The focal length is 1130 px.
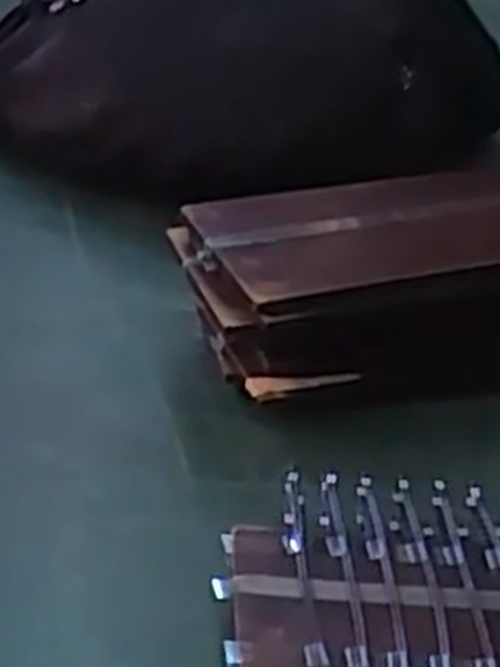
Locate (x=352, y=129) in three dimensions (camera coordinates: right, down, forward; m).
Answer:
(0.047, -0.095, 0.546)

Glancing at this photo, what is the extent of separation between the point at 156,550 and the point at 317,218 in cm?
14.7

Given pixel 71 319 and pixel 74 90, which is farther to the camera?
pixel 74 90

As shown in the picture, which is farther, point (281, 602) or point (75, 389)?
point (75, 389)

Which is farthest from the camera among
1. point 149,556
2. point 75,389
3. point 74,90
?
point 74,90

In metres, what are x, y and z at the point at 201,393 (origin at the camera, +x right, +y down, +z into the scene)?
(-0.019, 0.023, 0.436)

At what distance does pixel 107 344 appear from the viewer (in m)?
0.46

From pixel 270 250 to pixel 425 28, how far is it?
0.648 ft

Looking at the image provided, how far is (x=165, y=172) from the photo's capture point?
52.6 cm

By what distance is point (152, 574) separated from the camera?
36.2 centimetres

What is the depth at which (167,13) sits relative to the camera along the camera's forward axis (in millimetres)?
547

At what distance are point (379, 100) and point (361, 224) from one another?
0.418 ft

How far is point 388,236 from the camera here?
1.441 ft

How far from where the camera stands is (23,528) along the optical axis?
1.213 ft

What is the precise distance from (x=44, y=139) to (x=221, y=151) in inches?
3.30

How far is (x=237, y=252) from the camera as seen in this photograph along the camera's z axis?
41.0 centimetres

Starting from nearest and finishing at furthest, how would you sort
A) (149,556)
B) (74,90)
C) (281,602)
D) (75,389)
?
(281,602) → (149,556) → (75,389) → (74,90)

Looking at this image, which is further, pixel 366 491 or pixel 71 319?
pixel 71 319

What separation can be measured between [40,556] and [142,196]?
21.1 cm

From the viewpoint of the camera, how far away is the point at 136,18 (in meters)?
0.55

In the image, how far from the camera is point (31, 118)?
1.778 ft

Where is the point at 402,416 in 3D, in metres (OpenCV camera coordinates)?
(0.061, 0.033, 0.462)

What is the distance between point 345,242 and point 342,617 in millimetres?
155
